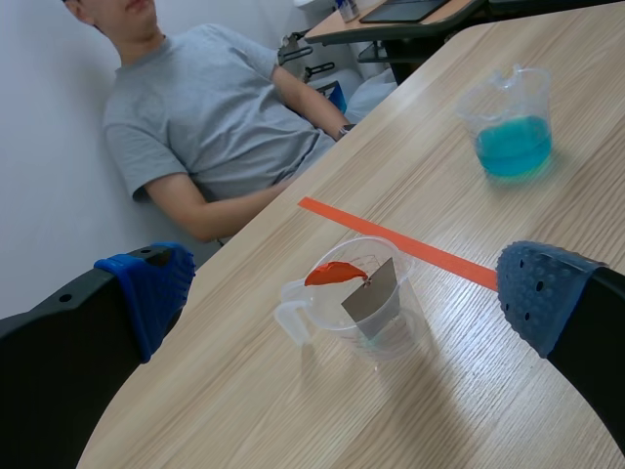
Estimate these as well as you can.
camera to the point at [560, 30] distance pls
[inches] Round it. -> 24 in.
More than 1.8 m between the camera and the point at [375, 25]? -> No.
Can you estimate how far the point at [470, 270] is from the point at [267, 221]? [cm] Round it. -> 34 cm.
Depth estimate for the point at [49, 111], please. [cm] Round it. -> 81 cm.
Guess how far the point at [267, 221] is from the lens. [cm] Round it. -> 62 cm.
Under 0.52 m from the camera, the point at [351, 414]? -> Yes.
